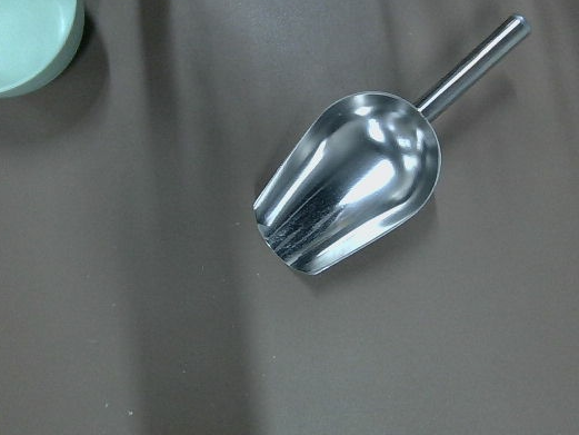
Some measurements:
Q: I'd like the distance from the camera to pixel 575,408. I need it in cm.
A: 37.9 cm.
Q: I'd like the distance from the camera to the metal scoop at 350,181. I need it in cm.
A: 37.3 cm.
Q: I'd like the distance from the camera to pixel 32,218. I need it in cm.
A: 41.1 cm.
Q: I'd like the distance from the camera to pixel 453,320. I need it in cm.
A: 38.7 cm.
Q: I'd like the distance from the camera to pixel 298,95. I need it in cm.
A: 40.5 cm.
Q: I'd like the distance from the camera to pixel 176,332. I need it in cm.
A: 39.9 cm.
